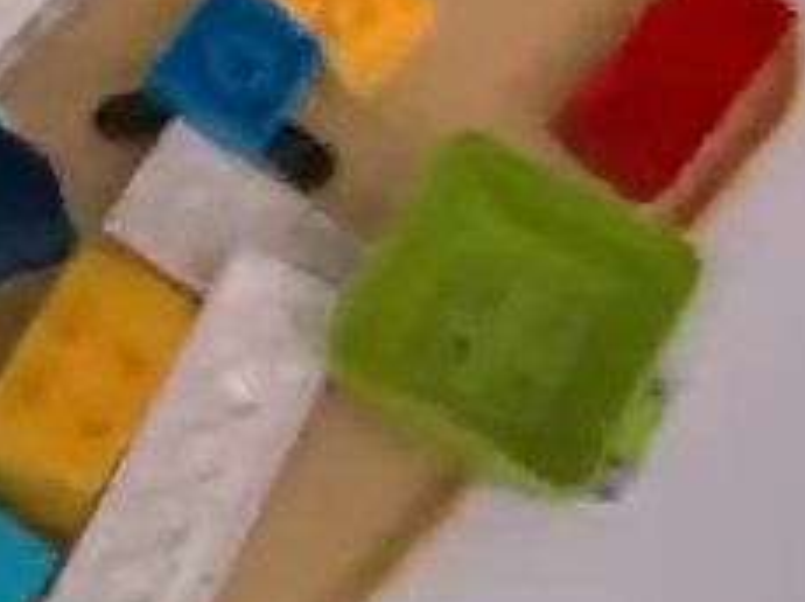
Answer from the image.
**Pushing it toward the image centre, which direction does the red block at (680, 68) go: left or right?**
left

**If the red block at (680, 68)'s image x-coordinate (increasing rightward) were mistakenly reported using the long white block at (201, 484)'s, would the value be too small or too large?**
too small

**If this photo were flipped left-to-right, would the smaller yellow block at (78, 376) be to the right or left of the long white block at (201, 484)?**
right

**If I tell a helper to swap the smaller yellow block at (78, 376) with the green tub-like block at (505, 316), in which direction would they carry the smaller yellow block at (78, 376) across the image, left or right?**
right

